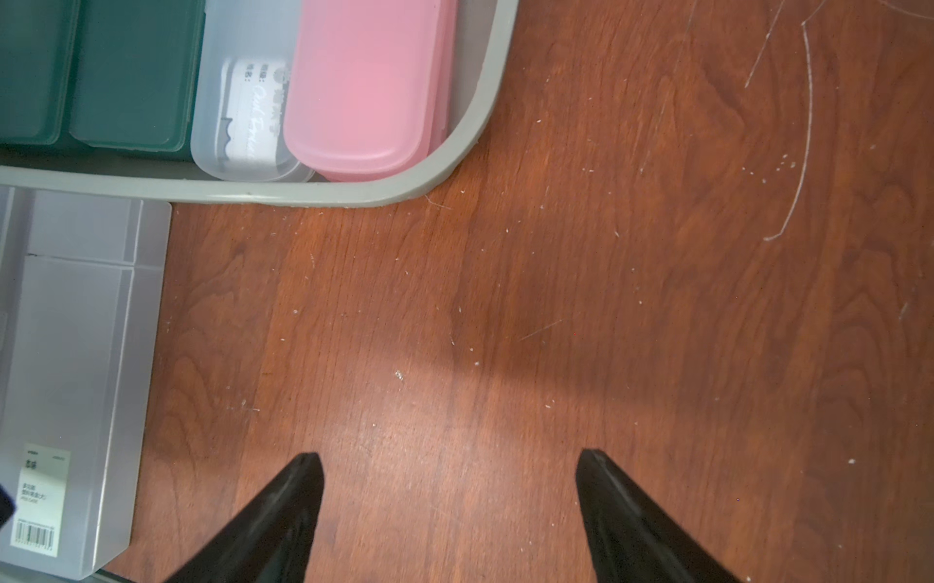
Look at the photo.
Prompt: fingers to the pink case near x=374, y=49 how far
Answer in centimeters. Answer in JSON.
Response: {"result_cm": 17.0}

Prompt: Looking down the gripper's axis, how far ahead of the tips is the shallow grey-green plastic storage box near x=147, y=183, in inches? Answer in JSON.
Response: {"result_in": 3.4}

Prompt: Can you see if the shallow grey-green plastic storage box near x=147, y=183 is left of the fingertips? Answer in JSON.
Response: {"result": true}

